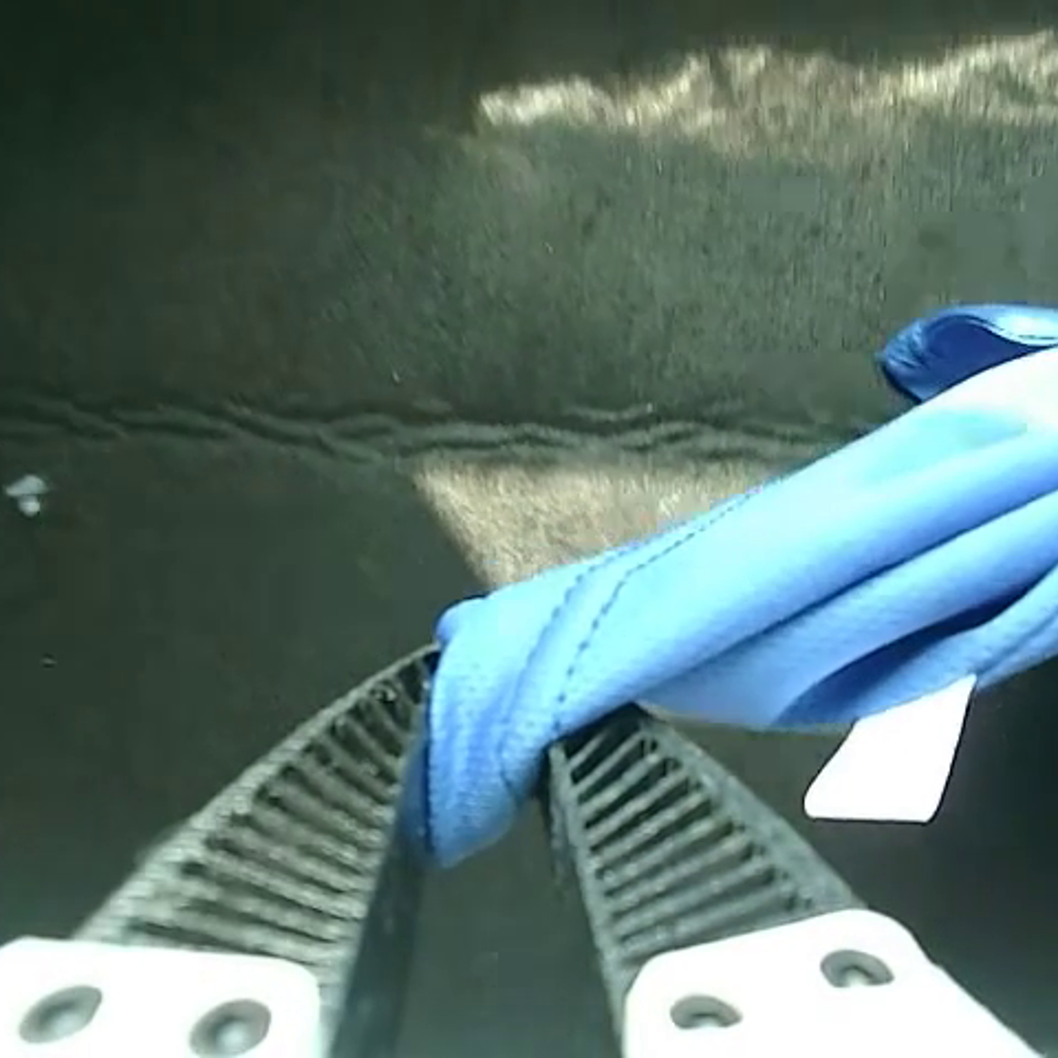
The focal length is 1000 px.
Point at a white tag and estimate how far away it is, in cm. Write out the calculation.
Position in the image: (895, 757)
Edges: (847, 735), (950, 766)
Apparent size = sqrt((950 - 847)**2 + (766 - 735)**2) = 108 px
Real size ~ 2.7 cm
Depth = focal length * real size / apparent size = 1000 * 2.7 / 108 = 25.0 cm
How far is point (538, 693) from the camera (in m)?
0.115
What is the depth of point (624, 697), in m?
0.116
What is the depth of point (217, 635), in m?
0.289
